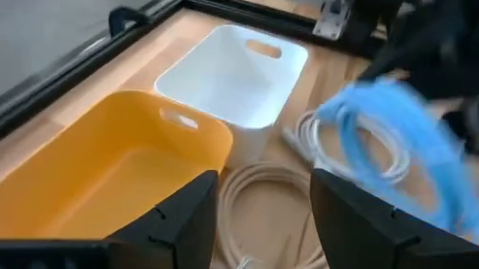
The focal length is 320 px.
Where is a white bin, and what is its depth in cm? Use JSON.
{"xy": [232, 81], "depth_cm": 49.7}
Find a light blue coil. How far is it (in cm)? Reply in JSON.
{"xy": [383, 100], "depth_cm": 15.5}
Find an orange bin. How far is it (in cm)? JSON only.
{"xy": [144, 143], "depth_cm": 37.4}
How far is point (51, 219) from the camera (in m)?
0.297
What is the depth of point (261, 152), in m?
0.373
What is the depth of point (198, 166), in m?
0.363
